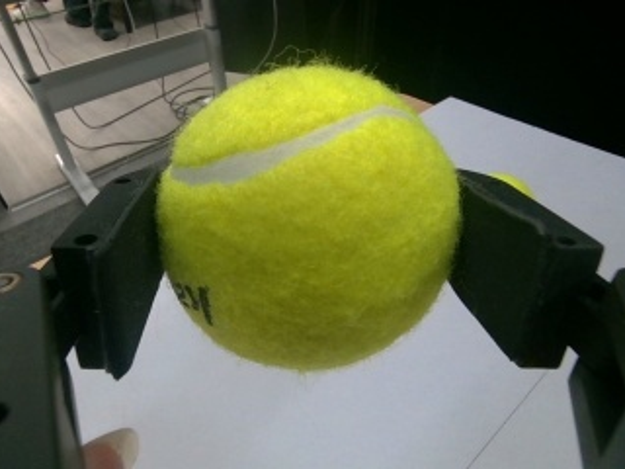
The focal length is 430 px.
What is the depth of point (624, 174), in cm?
47.1
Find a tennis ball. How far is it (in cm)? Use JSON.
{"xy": [307, 188], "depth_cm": 7.9}
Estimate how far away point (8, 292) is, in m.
0.071
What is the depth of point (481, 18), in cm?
122.4
